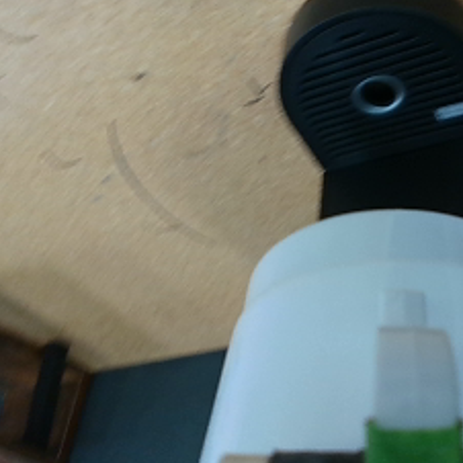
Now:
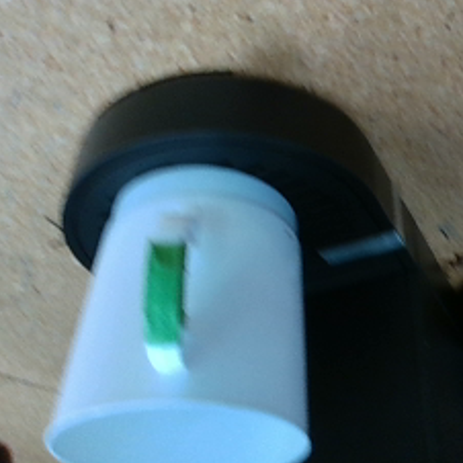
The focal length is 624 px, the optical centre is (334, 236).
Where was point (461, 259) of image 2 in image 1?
out of view
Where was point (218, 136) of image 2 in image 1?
[395, 9]
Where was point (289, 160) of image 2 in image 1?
[435, 30]
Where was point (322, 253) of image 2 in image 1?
[440, 107]
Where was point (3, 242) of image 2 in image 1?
[215, 98]
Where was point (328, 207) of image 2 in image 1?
[452, 69]
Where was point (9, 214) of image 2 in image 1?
[227, 74]
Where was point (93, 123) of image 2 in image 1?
[305, 6]
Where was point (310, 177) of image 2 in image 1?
[445, 44]
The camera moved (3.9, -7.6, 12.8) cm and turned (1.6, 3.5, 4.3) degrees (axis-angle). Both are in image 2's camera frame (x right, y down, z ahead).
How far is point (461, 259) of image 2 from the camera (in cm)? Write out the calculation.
Same point in image 1: out of view, so can't triangulate
Estimated depth ≈ 30.8 cm
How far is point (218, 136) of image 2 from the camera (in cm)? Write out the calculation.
Same point in image 1: (395, 9)
Lens distortion: small
Without the rotation = (395, 9) rotated by (-1.6, -3.5, -4.3) degrees = (340, 27)
Shift in x = 340 − 218 = 122 px
Pixels from centre = 340 − 334 = 6 px
Depth = (focal length × move right − pixels from centre × move ahead) ÷ shift = (624 × 3.9 − 6 × 12.8) ÷ 122 = (2433.6 − 76.8) ÷ 122 = 2356.8 ÷ 122 = 19.3 cm
